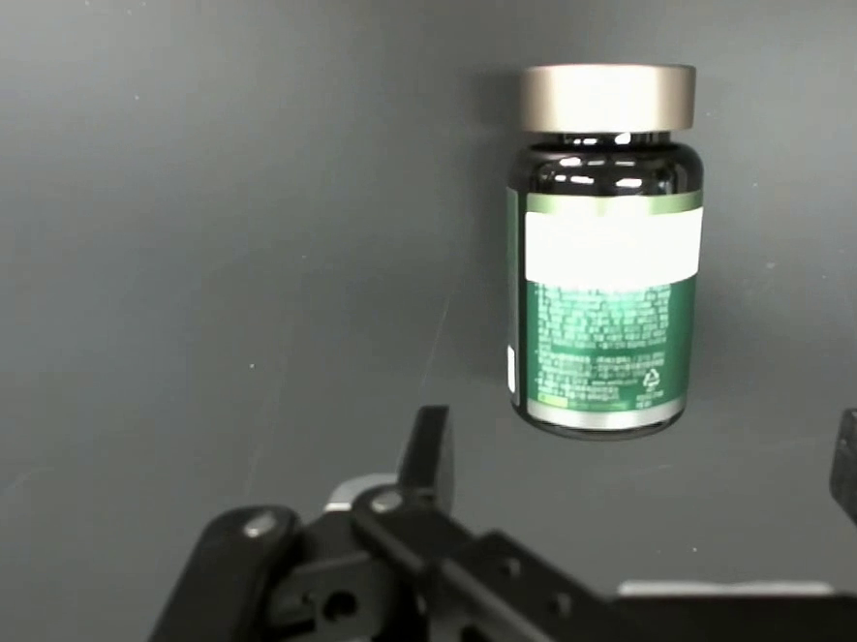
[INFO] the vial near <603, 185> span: 5 inches
